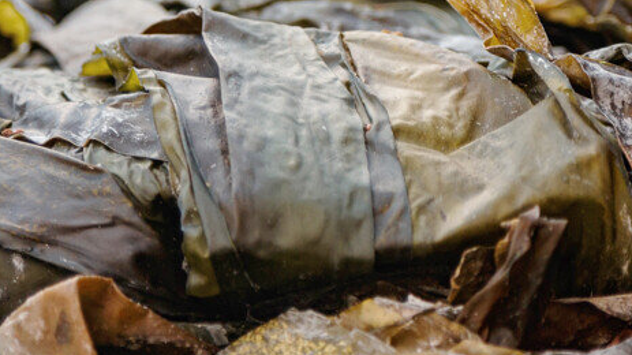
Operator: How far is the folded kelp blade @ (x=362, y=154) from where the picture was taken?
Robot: 32.6 centimeters.
